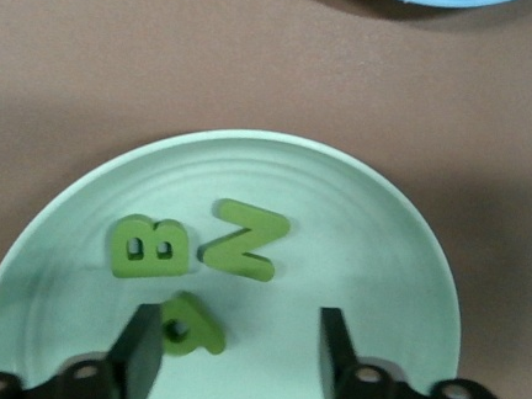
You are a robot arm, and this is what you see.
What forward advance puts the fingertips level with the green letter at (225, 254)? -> 1.2 inches.
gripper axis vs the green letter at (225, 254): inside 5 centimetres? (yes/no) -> Yes.
